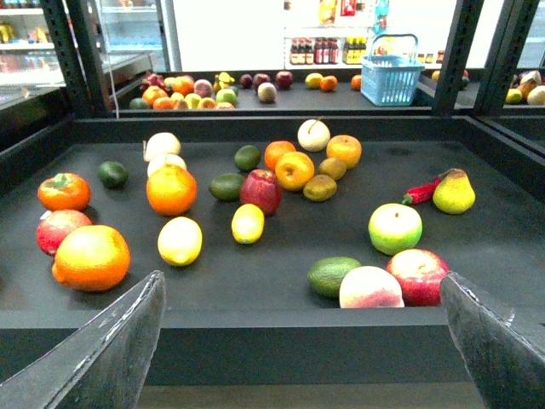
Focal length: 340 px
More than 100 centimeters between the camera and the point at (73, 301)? No.
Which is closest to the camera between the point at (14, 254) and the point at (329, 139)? The point at (14, 254), I think.
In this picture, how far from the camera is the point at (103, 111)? It's 129.9 centimeters away.
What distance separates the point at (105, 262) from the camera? It's roughly 47.0 centimeters from the lens.
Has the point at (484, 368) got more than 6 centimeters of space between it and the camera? Yes.
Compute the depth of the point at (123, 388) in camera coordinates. Roughly 7.7 centimeters.
